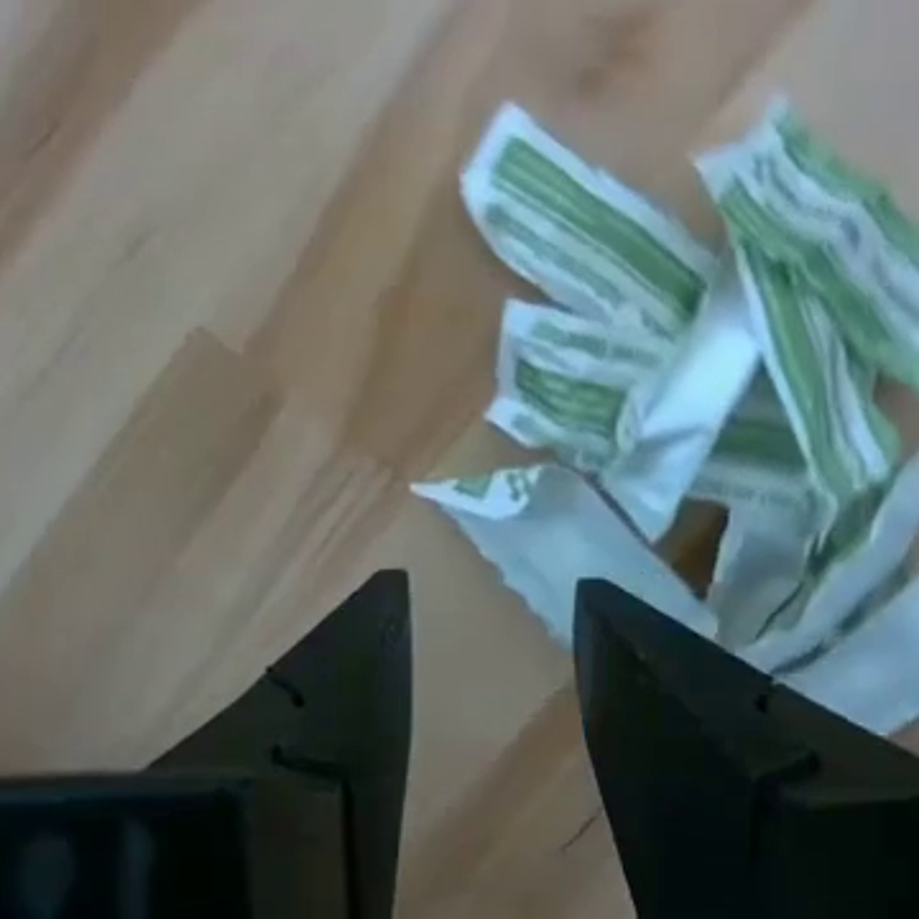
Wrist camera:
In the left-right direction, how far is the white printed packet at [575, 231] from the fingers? Right: 12 mm.
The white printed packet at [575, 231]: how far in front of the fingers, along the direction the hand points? About 32 mm.
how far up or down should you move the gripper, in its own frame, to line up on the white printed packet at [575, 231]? Up: 46 mm.
